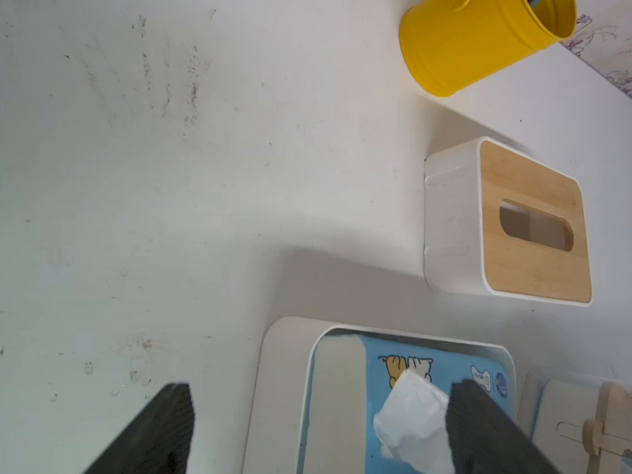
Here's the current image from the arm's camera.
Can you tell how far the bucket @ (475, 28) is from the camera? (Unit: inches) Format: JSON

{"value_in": 12.1}

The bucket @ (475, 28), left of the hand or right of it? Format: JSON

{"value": "right"}

